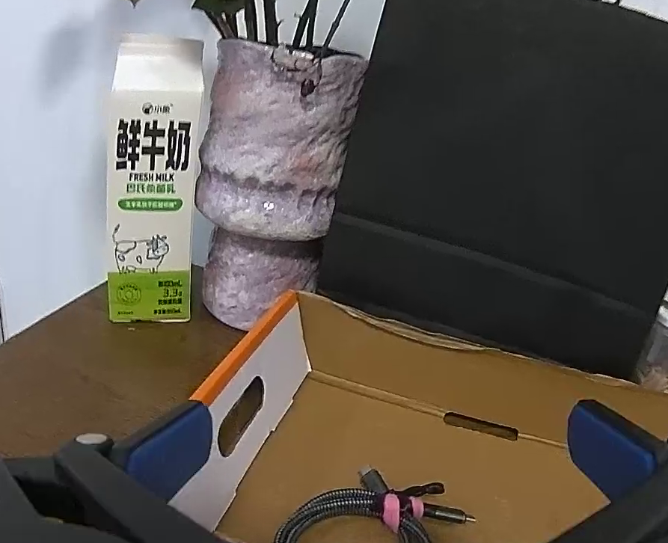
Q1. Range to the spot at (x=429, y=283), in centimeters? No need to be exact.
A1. The camera is 41 centimeters from the spot at (x=429, y=283).

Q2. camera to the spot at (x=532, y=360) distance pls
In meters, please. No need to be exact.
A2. It's roughly 0.38 meters from the lens.

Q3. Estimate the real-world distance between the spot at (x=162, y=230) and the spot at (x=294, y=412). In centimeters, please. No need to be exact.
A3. Best guess: 18 centimeters.

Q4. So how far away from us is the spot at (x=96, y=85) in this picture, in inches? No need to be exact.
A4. That's 24 inches.

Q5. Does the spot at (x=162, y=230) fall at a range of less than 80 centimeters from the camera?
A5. Yes

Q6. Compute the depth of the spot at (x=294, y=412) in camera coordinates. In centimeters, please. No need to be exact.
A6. About 40 centimeters.

